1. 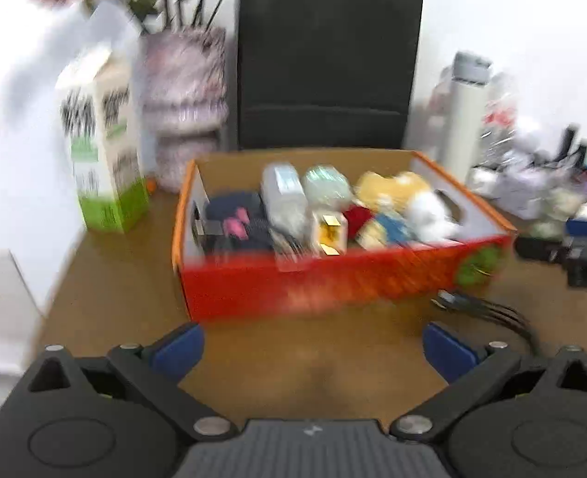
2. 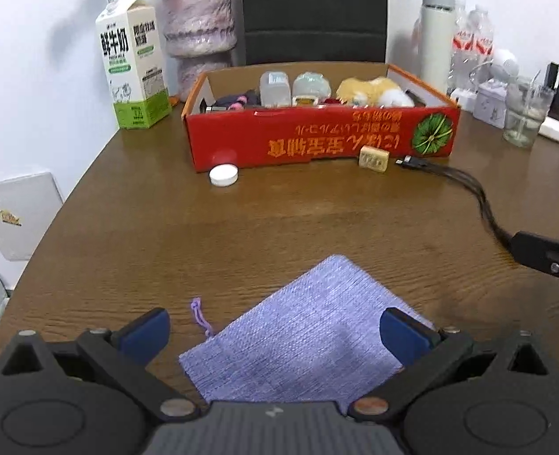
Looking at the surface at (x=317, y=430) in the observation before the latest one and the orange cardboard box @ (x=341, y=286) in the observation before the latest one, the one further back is the orange cardboard box @ (x=341, y=286) in the observation before the latest one.
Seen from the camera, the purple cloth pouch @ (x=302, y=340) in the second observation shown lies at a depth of 195 mm.
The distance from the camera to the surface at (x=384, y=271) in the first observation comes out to 294 mm.
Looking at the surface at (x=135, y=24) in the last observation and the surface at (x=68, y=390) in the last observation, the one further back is the surface at (x=135, y=24) in the last observation.
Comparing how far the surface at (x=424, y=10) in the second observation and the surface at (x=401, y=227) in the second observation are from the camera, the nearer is the surface at (x=401, y=227) in the second observation.
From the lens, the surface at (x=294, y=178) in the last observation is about 348 mm away.
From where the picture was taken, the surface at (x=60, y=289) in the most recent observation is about 237 mm away.
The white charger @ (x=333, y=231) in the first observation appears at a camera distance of 349 mm.
